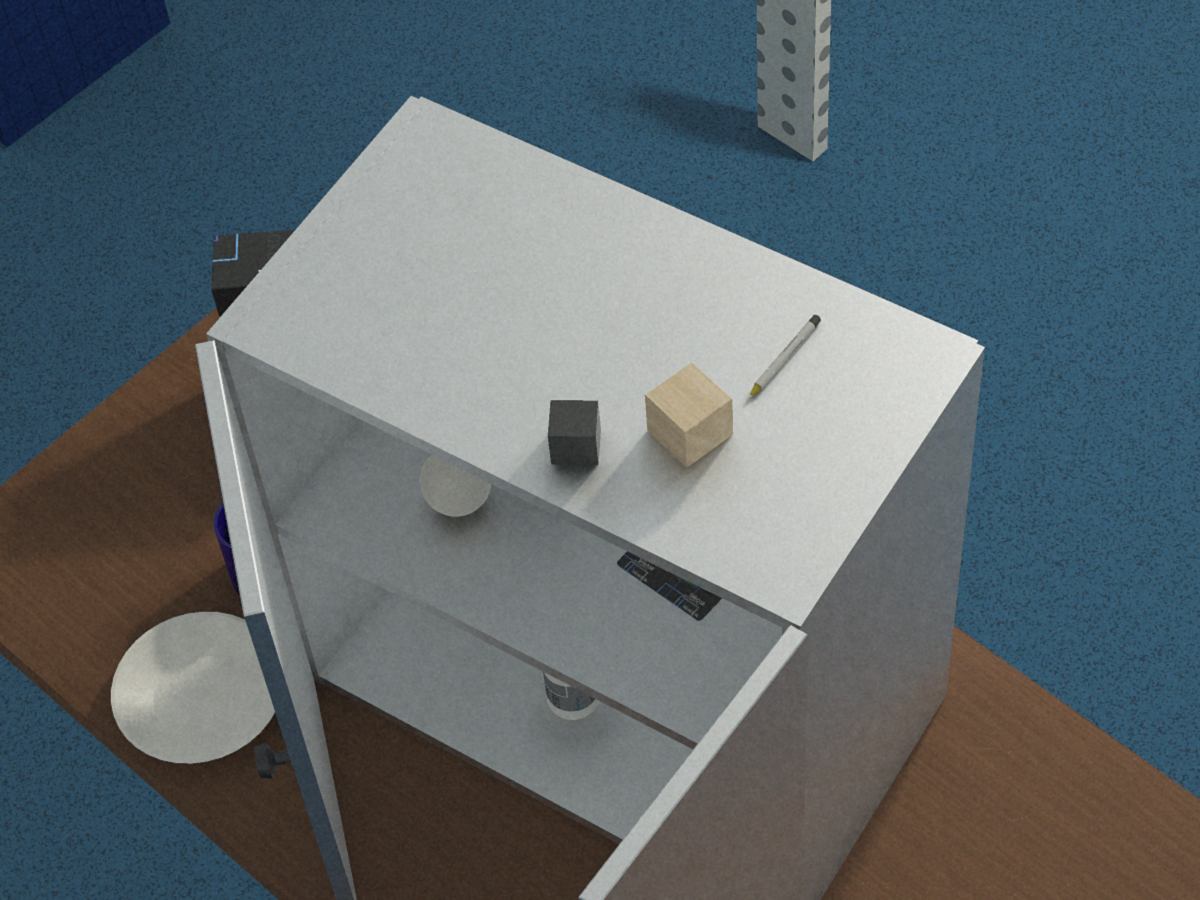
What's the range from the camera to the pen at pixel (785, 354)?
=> approximately 1.84 meters
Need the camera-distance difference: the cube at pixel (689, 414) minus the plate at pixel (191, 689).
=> approximately -0.53 meters
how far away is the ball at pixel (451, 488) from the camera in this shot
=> approximately 2.04 meters
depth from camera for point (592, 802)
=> approximately 2.20 meters
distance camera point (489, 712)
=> approximately 2.25 meters
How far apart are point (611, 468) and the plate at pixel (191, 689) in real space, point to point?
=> approximately 0.65 meters
